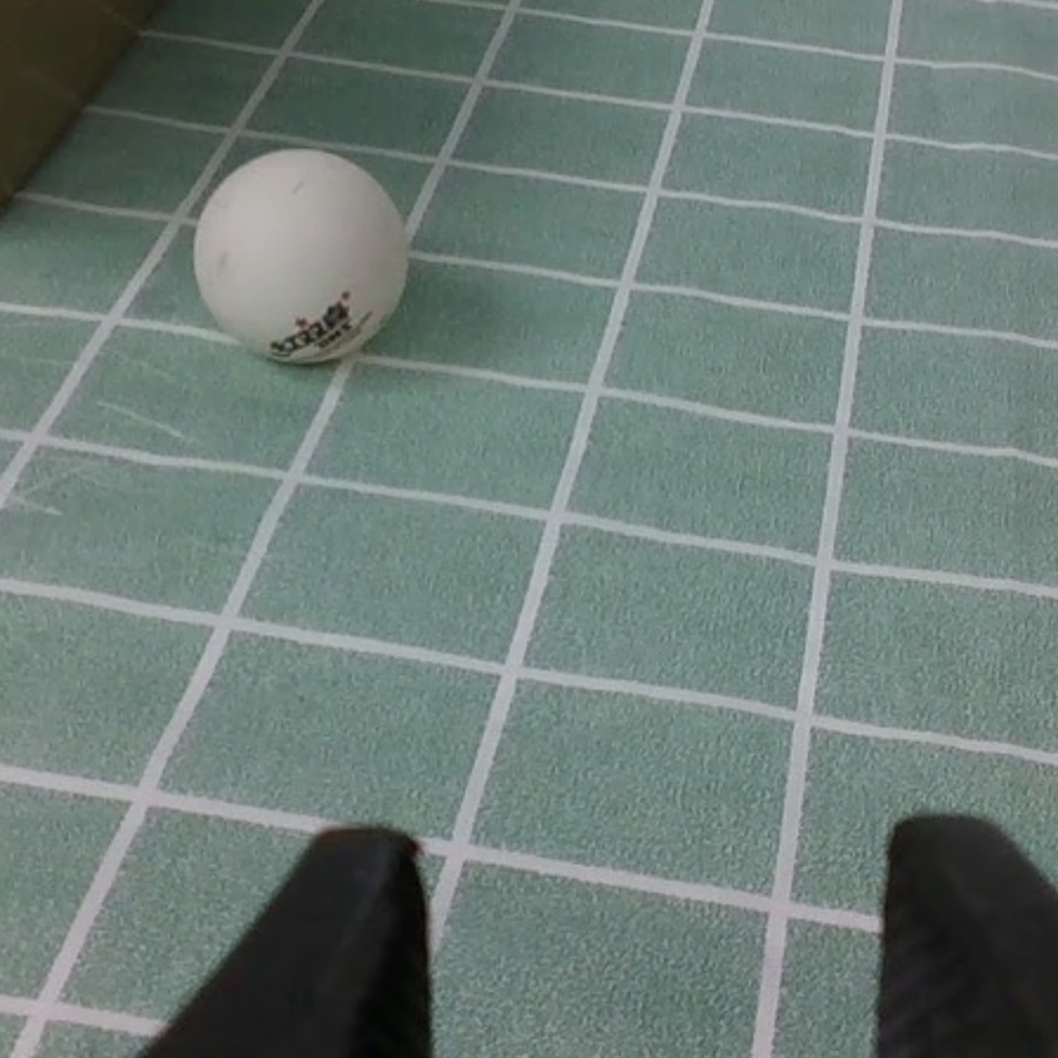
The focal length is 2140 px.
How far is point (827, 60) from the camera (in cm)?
53.4
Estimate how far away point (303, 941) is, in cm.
9.9
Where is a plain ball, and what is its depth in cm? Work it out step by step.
Position in the image: (298, 260)
Opposite edges: (194, 256), (407, 256)
Size in pixels = 407 - 194 = 213 px
Real size ≈ 3.9 cm
Depth = focal length · real size / size in pixels = 2140 · 3.9 / 213 = 39.2 cm
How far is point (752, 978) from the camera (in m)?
0.301
